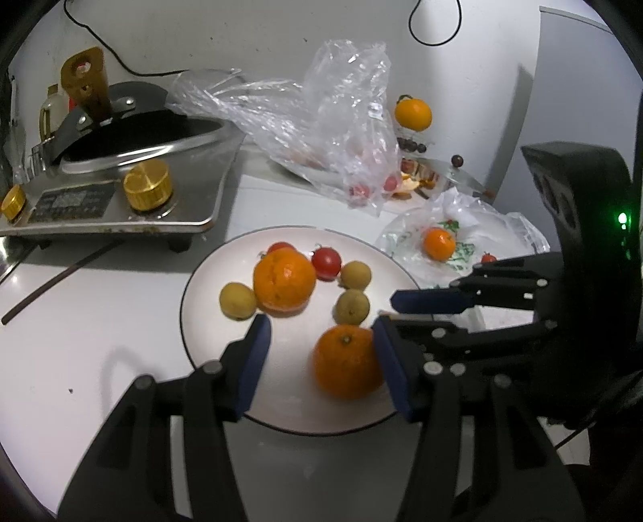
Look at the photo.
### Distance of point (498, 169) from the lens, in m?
Its depth is about 0.818 metres.

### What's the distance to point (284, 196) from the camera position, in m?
I'd estimate 0.348 metres.

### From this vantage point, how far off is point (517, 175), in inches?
It's about 21.0 inches away.

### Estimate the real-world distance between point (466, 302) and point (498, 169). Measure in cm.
Just about 105.3 centimetres.

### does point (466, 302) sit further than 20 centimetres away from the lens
no

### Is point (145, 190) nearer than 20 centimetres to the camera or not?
yes

